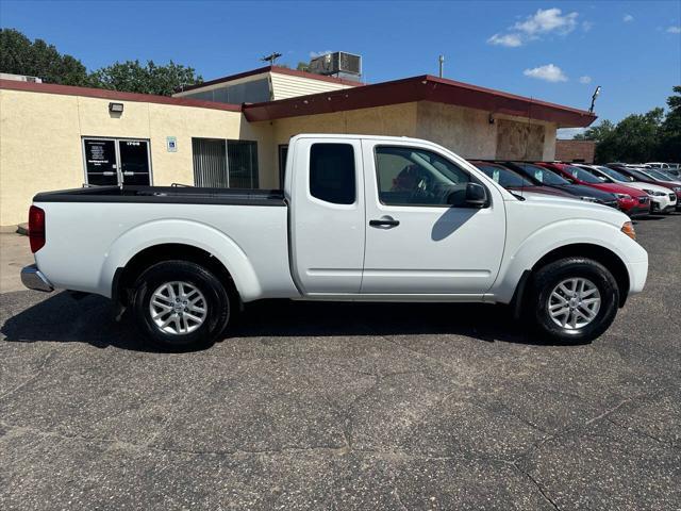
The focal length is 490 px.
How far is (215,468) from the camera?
8.91 feet

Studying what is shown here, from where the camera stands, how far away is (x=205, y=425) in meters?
3.15

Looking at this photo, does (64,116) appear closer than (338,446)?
No

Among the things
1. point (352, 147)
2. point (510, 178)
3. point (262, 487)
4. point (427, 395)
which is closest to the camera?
point (262, 487)

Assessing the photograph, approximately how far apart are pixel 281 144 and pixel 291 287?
13.0 meters

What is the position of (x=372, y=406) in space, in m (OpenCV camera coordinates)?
(0.23, 1.05, 3.40)

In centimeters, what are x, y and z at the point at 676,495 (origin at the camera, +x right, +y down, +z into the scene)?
(175, 125, 253)

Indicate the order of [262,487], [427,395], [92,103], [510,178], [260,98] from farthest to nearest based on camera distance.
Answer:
1. [260,98]
2. [92,103]
3. [510,178]
4. [427,395]
5. [262,487]

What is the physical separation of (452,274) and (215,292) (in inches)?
83.1

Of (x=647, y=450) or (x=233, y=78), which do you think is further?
(x=233, y=78)

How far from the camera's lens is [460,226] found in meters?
4.32

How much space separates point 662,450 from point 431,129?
35.6 ft

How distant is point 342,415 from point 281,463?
622 mm

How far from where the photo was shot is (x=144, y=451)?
287 cm

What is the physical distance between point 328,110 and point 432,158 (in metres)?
9.77

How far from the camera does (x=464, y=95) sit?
39.3 ft

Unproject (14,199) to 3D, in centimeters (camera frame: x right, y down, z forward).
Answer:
(-790, -135, 1180)

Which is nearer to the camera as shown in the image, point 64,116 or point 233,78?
point 64,116

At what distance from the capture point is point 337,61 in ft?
65.7

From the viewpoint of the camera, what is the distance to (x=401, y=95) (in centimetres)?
1154

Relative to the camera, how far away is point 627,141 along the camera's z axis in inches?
2406

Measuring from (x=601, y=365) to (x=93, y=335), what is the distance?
15.3 feet

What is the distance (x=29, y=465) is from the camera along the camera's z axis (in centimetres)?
273
